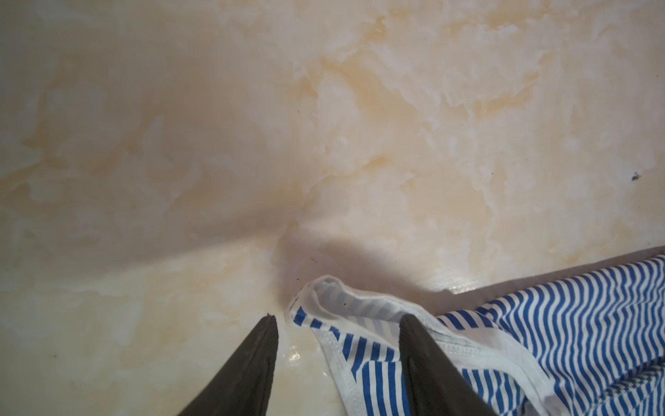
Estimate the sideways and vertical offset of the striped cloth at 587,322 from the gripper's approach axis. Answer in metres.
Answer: You'd move 0.206 metres to the right and 0.080 metres down.
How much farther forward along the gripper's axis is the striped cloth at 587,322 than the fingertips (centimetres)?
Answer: Still 6.4 centimetres.
